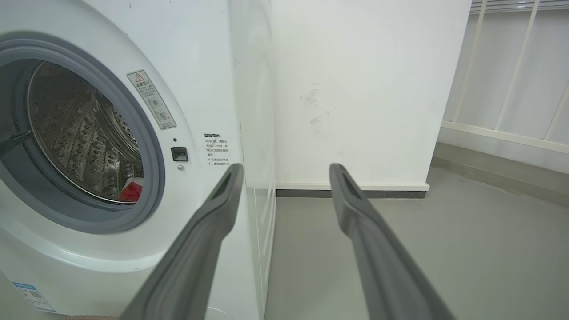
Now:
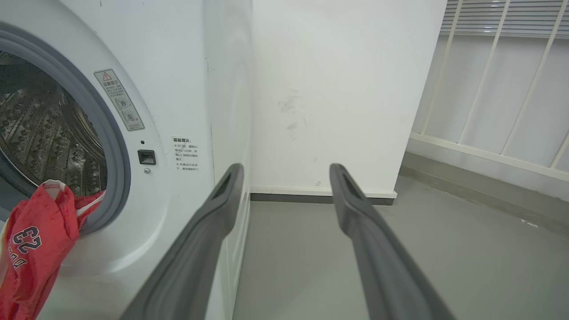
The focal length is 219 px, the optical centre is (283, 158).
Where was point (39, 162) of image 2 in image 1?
[79, 165]
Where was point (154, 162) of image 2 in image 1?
[186, 159]
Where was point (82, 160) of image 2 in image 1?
[118, 162]
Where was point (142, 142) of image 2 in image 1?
[174, 139]
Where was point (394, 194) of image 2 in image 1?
[427, 187]
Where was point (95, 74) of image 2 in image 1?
[128, 75]
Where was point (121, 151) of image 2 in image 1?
[155, 150]
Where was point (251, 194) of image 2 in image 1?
[277, 191]
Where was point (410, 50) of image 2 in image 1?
[439, 32]
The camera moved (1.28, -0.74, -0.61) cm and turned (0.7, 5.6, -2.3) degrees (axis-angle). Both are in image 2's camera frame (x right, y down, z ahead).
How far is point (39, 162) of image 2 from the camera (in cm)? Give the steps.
Same point in image 1: (79, 165)
Lens distortion: too large to triangulate
Estimated depth ≈ 54.3 cm
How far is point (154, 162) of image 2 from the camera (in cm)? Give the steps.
Same point in image 1: (186, 159)
Lens distortion: small
Without the rotation = (186, 159) rotated by (-0.7, -5.6, 2.3) degrees = (159, 157)
Shift in x = 159 - 154 = 5 px, too small to triangulate
Estimated depth ≈ 31.8 cm
